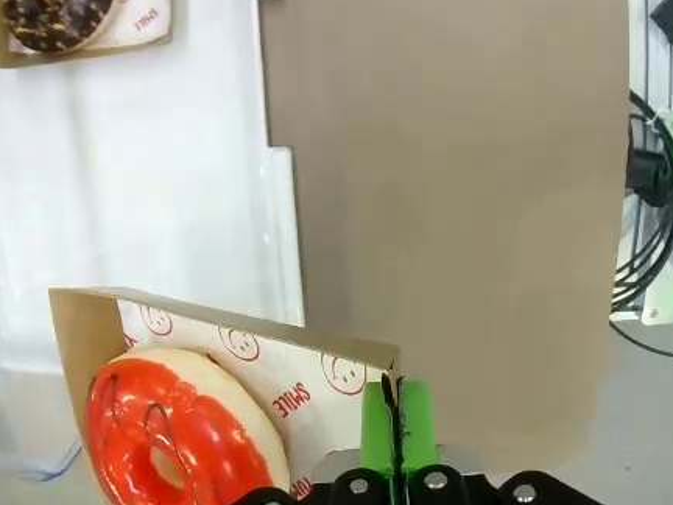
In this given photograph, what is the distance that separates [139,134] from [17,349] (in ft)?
0.758

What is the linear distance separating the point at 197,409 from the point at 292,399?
3.1 centimetres

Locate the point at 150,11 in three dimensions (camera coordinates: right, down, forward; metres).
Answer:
(-0.128, -0.164, 0.349)

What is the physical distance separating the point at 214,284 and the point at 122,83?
0.530ft

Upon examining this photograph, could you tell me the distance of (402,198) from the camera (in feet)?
1.300

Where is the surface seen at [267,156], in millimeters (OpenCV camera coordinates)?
(-46, -63, 366)

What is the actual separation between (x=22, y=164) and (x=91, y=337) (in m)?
0.264

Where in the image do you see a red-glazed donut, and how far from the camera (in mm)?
(169, 440), 172 mm

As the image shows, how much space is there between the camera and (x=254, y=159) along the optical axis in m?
0.374

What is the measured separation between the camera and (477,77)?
365 millimetres

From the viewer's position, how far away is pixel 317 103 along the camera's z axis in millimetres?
375

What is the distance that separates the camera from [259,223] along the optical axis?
390 mm

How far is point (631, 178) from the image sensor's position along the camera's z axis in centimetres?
49.5

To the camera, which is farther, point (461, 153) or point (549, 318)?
point (549, 318)

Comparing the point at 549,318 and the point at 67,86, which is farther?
the point at 549,318

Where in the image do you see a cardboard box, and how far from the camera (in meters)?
(239, 346), 0.183 meters

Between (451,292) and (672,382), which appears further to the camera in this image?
(672,382)

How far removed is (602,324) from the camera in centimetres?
42.6

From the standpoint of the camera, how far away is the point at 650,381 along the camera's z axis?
734mm
